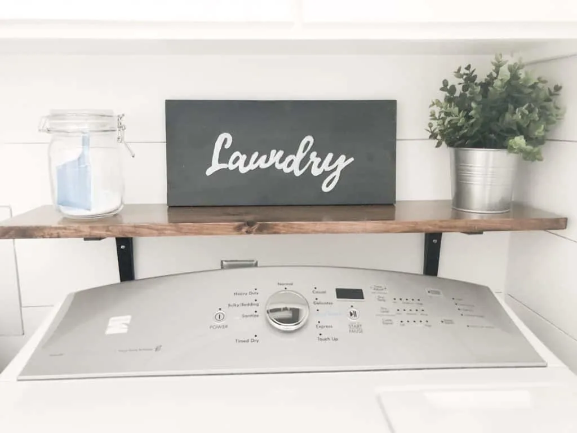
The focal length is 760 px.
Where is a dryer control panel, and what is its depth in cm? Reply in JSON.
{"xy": [279, 323], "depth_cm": 111.3}
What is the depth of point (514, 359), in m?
1.088
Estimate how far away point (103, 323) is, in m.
1.133
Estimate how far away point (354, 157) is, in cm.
134.8
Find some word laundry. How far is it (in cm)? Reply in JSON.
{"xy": [281, 162], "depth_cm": 133.8}
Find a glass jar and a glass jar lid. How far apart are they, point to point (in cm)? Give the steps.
Glass jar: at (85, 162), depth ≈ 122.0 cm
Glass jar lid: at (80, 121), depth ≈ 123.6 cm
Offset across the image ≈ 6.8 cm
Depth offset = 123.6 - 122.0 = 1.6 cm
Straight-line distance = sqrt(offset across the image^2 + depth offset^2) = sqrt(6.8^2 + 1.6^2) = 7.0 cm
